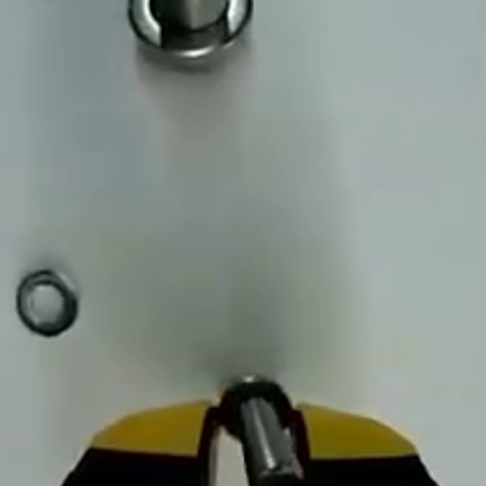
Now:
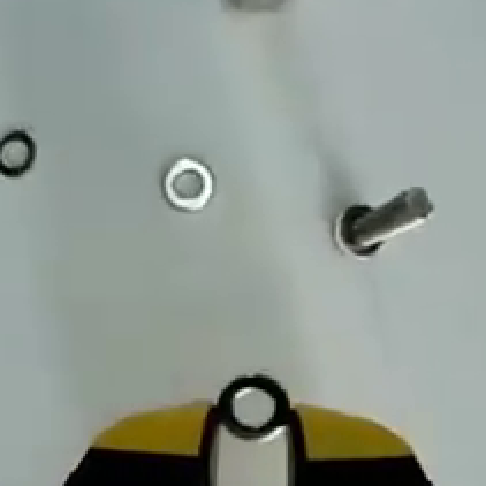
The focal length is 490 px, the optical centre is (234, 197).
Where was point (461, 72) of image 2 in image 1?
[456, 193]
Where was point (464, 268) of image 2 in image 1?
hidden
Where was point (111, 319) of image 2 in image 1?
out of view
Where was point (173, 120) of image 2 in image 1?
[46, 214]
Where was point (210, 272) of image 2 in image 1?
[62, 412]
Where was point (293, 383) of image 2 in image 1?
out of view
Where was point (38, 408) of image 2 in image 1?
out of view
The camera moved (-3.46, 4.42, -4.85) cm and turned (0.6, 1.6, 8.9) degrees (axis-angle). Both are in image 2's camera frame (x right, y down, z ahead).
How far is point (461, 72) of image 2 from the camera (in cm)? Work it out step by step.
Match in image 1: (456, 193)
Lens distortion: too large to triangulate
Depth ~ 19.3 cm
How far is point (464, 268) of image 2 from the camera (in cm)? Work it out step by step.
Match in image 1: hidden, so can't triangulate
Depth ~ 17.6 cm
